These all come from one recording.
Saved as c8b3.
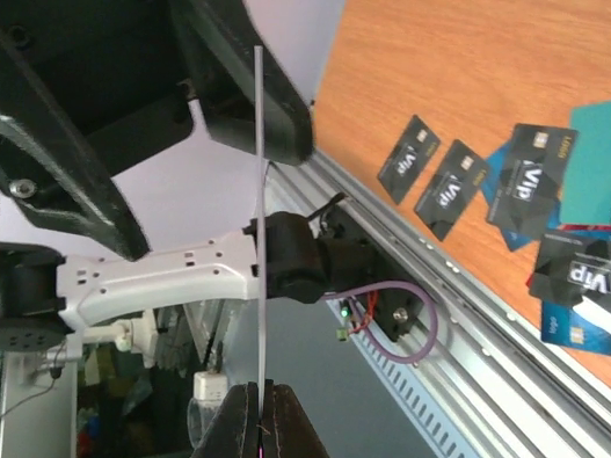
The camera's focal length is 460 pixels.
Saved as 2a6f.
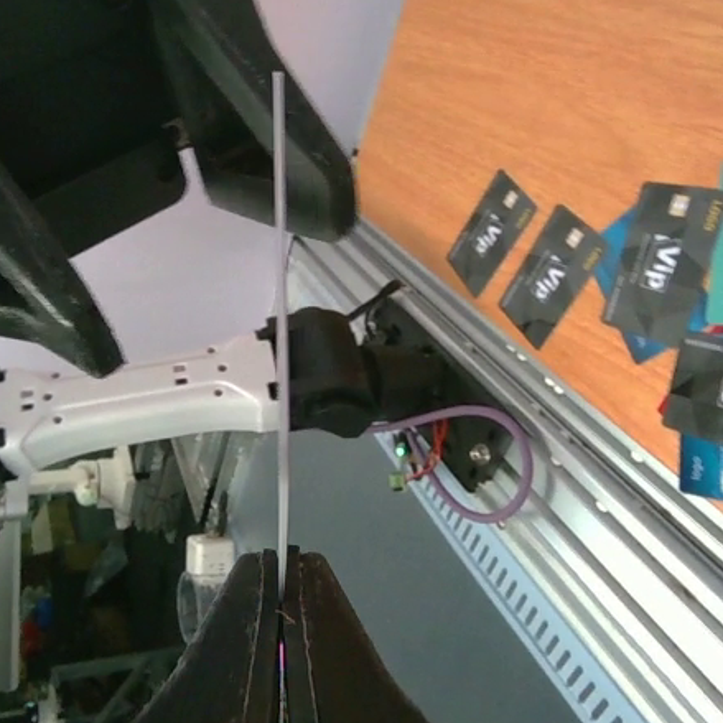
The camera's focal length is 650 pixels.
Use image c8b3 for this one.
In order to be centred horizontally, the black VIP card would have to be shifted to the left.
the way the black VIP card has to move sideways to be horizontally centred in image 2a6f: left.
